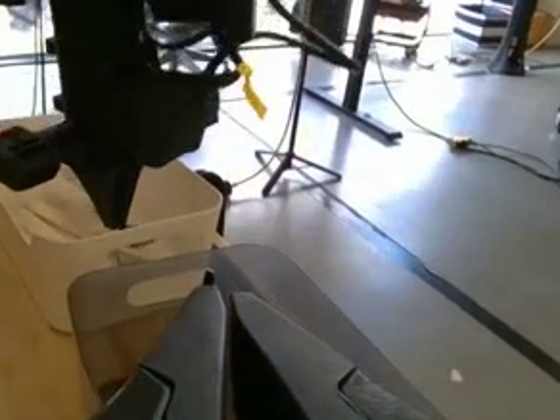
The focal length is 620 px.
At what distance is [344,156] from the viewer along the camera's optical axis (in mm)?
2982

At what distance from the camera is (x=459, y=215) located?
8.477ft

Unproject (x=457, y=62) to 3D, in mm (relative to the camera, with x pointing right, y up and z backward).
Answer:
(1209, 1031, -4579)

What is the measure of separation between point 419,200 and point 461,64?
222.9cm

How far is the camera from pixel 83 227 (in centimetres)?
51.6

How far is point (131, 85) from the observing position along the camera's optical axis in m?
0.38

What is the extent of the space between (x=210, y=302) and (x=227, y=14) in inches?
11.73

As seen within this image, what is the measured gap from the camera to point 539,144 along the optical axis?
3355 mm

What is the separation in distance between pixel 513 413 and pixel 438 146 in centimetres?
174.9

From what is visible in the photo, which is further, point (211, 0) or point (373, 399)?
point (211, 0)

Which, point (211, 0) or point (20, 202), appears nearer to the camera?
point (211, 0)

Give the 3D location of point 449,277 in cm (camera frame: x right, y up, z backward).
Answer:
(54.9, -22.2, -217.8)

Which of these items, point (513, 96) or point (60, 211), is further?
point (513, 96)

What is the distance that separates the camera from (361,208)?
255.4 cm

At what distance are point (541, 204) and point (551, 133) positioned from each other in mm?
931

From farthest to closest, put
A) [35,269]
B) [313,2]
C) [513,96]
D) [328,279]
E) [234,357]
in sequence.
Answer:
[513,96] → [313,2] → [328,279] → [35,269] → [234,357]

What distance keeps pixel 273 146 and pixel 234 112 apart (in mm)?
456

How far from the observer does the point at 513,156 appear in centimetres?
321.2

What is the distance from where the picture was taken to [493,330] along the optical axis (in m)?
1.95

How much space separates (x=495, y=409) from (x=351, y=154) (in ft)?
5.14

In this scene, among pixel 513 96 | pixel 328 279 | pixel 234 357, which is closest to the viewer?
pixel 234 357

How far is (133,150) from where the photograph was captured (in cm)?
39.5

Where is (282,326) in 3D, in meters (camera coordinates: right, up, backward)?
(0.000, -0.016, -0.089)
